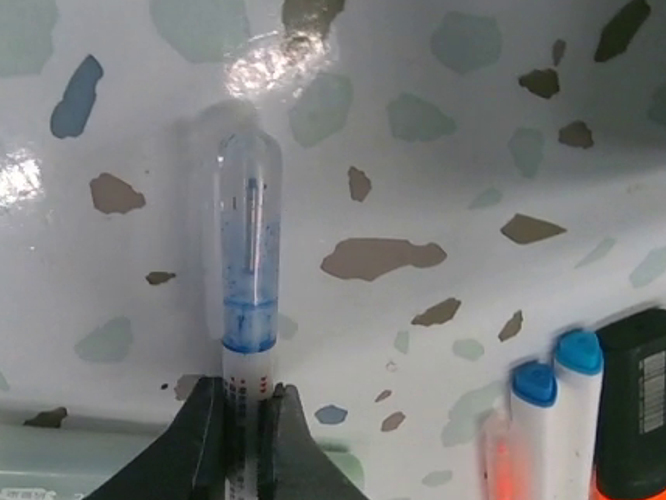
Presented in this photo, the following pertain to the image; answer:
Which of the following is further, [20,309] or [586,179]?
[586,179]

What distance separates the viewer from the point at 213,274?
0.135 m

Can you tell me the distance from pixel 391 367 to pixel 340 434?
1.07 inches

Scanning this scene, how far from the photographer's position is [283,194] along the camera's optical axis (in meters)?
0.130

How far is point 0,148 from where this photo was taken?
0.108 meters

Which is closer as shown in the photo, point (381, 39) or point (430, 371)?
point (381, 39)

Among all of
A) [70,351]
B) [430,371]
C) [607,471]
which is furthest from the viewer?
[607,471]

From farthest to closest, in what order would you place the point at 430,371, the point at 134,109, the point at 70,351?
the point at 430,371 → the point at 70,351 → the point at 134,109

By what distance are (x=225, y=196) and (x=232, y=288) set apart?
18mm

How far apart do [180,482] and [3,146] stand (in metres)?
0.070

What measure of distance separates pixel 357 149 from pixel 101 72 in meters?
0.053

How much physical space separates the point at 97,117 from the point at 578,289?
0.432 ft

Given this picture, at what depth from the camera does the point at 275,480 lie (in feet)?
0.264

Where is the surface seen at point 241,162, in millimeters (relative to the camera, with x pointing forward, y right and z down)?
(118, -18, -17)

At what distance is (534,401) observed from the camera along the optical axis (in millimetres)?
177

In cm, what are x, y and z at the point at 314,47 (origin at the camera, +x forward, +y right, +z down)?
(11.6, -0.4, -3.8)

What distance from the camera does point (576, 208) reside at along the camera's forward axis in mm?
156

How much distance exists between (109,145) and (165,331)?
1.85 inches

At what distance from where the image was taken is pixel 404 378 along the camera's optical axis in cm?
17.1

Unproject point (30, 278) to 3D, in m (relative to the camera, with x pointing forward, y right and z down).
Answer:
(0.123, -0.064, 0.006)

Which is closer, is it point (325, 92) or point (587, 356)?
point (325, 92)

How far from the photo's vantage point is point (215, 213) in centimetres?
12.8

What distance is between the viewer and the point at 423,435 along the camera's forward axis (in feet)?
0.612
